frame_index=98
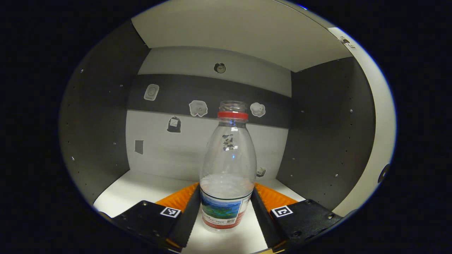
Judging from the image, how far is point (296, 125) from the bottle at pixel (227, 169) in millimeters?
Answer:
Approx. 295 mm.
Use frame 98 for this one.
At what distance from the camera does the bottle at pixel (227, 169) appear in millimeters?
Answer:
Approx. 89 mm.
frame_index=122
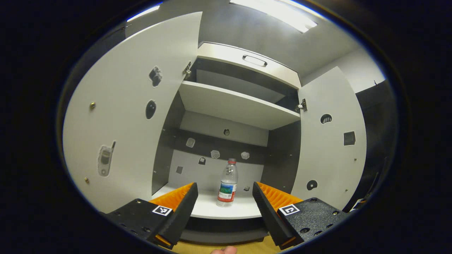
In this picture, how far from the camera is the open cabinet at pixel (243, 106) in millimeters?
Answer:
Approx. 402 mm.
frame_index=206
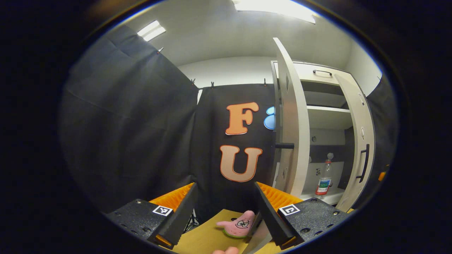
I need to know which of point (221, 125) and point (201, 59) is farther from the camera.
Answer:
Point (201, 59).
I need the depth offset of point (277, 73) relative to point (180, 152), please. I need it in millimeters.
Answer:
Approx. -317 mm.
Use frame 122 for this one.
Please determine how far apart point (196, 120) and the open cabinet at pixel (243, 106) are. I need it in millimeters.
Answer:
Approx. 270 mm.
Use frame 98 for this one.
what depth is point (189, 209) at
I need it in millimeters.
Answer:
Approx. 74 mm.
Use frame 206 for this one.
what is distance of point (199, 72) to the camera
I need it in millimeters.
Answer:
Approx. 2184 mm.
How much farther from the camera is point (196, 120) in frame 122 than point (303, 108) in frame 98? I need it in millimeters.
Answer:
296 mm.
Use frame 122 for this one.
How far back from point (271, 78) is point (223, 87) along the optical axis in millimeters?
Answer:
Approx. 148 mm.
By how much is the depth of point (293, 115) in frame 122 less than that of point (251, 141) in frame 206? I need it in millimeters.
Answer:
439 mm.
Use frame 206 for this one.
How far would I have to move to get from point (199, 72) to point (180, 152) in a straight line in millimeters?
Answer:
Approx. 2177 mm.
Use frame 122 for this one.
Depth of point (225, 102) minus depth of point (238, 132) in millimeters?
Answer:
Approx. -194 mm.
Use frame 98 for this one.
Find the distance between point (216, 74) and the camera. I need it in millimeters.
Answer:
Approx. 259 mm.
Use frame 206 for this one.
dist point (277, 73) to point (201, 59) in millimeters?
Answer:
Approx. 2705 mm.
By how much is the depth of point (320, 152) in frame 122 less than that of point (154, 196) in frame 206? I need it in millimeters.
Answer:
189 mm.
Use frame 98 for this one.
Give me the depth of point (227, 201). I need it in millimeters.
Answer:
Approx. 84 mm.
